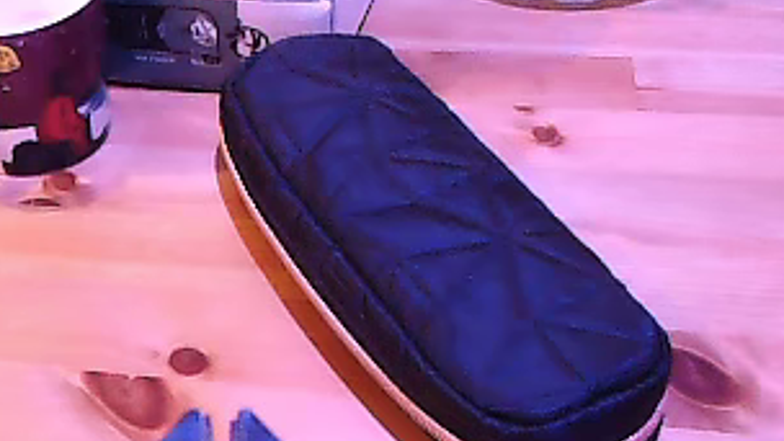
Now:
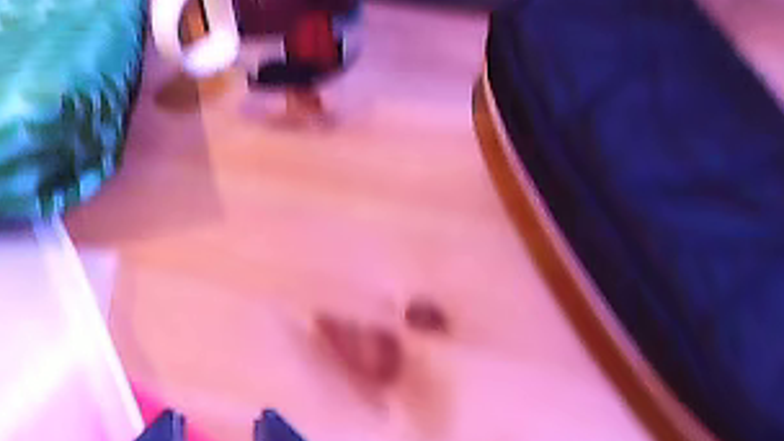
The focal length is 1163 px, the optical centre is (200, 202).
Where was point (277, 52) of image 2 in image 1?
[28, 136]
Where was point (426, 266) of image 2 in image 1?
[185, 317]
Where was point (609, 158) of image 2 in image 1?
[333, 194]
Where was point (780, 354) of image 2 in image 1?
[490, 341]
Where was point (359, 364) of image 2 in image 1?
[129, 412]
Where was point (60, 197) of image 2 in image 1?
out of view
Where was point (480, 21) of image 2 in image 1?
[214, 94]
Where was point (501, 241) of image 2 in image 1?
[251, 285]
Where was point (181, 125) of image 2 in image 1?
out of view
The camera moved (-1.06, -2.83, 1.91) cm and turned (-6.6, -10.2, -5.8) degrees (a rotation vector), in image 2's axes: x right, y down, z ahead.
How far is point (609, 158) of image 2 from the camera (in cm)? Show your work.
Match in image 1: (333, 194)
Lens distortion: small
With the camera's turn undone = (333, 194) rotated by (6.6, 10.2, 5.8) degrees = (558, 81)
Parallax in y = 81 - 158 = -77 px
Pixels from centre = 81 - 202 = -121 px
Depth = (focal length * move down - pixels from centre * move ahead) / parallax = (1163 * (-2.83) - (-121) * 1.91) / (-77) = (-3291.29 - (-231.11)) / (-77) = -3060.18 / (-77) = 39.7 cm
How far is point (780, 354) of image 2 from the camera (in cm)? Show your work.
Match in image 1: (490, 341)
Lens distortion: small
With the camera's turn undone = (490, 341) rotated by (6.6, 10.2, 5.8) degrees = (709, 252)
Parallax in y = 252 - 354 = -102 px
Pixels from centre = 252 - 202 = 50 px
Depth = (focal length * move down - pixels from centre * move ahead) / parallax = (1163 * (-2.83) - 50 * 1.91) / (-102) = (-3291.29 - 95.5) / (-102) = -3386.79 / (-102) = 33.2 cm
